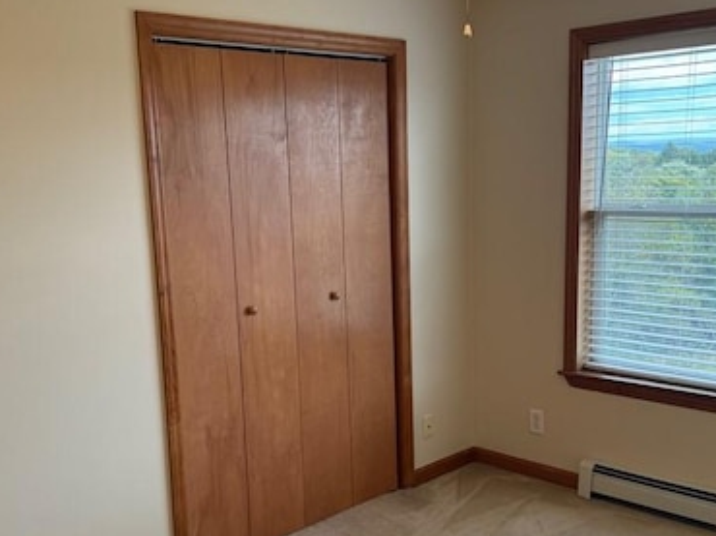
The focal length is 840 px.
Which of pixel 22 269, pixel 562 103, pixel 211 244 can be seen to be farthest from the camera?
pixel 562 103

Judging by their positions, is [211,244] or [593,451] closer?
[211,244]

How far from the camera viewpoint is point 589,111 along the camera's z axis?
11.6ft

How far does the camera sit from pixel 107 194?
2.74 metres

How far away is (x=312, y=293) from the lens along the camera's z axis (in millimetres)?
3410

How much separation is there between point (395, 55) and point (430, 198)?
25.4 inches

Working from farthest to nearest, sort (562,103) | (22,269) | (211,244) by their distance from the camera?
(562,103), (211,244), (22,269)

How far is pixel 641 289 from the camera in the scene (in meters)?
3.47

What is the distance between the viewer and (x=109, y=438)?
2.80 meters

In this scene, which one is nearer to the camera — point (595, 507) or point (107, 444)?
point (107, 444)

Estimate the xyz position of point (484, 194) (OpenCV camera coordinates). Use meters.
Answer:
(0.59, -0.34, 3.95)

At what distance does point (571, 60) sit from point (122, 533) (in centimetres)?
255

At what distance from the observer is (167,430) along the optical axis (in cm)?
296

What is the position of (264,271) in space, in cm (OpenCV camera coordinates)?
(-36, 2, 323)

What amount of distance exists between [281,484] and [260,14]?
1.81m

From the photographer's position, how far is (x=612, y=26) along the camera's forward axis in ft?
11.2

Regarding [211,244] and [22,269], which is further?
[211,244]

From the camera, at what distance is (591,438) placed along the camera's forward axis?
3687 mm

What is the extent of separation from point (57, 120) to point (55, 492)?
1.17 metres

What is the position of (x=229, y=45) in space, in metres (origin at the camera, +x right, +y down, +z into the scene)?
(-0.46, -0.79, 3.06)

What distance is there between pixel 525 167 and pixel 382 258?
77 cm

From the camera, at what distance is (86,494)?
9.02 ft

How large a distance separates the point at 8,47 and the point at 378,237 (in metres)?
1.67
